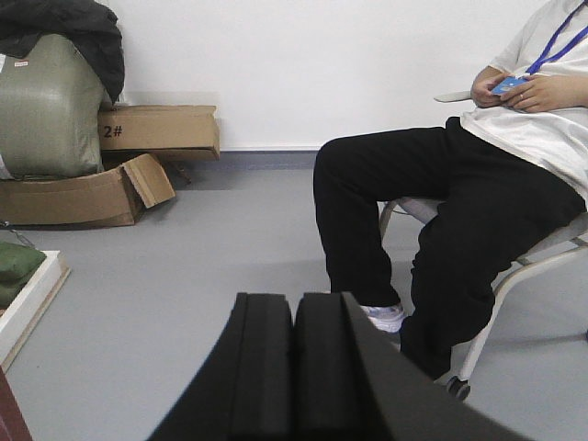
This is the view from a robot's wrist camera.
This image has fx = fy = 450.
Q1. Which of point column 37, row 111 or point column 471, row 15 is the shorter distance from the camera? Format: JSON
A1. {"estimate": "point column 37, row 111"}

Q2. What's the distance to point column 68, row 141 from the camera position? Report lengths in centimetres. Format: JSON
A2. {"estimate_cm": 169}

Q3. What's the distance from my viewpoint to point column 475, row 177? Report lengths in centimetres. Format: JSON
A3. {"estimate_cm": 100}

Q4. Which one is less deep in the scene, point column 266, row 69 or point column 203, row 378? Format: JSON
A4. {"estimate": "point column 203, row 378"}

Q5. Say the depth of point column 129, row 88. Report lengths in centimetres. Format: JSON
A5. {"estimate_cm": 216}

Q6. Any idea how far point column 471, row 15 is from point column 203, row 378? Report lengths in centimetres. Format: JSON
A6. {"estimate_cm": 223}

